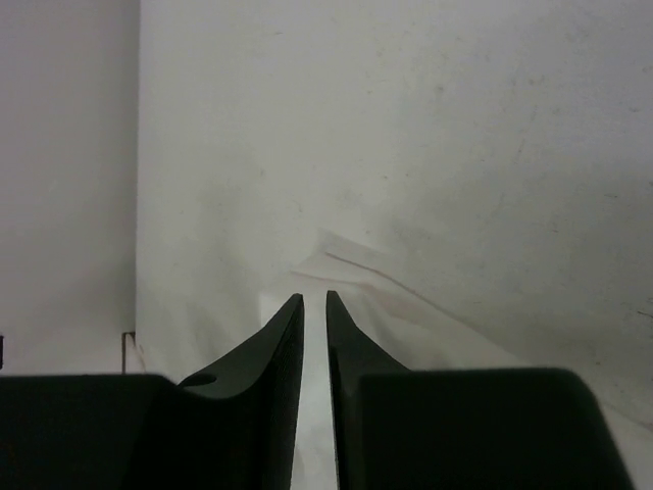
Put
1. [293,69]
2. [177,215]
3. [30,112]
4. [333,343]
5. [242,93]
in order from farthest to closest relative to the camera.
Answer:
[30,112], [177,215], [242,93], [293,69], [333,343]

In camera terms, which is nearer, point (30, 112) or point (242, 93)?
point (242, 93)

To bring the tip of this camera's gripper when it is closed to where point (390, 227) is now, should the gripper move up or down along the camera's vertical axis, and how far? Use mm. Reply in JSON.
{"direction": "up", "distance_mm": 29}

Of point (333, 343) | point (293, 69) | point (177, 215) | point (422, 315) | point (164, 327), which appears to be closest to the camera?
point (333, 343)

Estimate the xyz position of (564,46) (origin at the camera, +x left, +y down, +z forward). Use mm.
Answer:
(-69, -59, 116)

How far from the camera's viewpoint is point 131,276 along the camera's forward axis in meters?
0.684

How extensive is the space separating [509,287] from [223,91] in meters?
0.271

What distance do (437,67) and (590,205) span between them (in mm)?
77

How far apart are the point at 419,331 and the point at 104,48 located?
0.638 metres

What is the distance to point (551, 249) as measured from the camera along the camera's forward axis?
0.122 metres

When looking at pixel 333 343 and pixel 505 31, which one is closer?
pixel 333 343

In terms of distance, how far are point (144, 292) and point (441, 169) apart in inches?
21.15

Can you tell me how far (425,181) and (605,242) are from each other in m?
0.067

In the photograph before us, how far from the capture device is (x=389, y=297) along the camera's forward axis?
7.03 inches

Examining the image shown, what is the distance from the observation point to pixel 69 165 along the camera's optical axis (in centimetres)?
58.9

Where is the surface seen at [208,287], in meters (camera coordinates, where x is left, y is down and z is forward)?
(0.108, 0.035, 0.363)

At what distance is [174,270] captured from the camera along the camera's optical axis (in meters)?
0.449

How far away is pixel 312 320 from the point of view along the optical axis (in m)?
0.228

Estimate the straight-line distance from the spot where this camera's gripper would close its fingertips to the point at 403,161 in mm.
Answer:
69

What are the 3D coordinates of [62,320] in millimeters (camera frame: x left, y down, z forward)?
(426, 115, 637)

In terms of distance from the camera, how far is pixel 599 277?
0.111 meters

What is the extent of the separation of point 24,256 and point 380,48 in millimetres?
630

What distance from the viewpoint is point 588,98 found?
111 millimetres

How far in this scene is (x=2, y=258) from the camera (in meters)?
0.569

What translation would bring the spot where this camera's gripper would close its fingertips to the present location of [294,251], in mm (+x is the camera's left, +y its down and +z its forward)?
(15, -17, 92)

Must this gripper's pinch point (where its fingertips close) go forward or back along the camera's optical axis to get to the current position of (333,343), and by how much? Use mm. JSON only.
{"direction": "back", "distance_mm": 53}

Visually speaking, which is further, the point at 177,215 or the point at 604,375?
the point at 177,215
